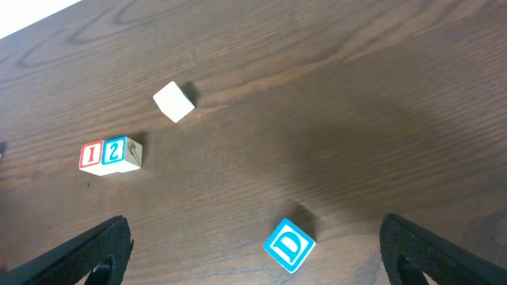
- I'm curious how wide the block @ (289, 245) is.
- ~30 millimetres
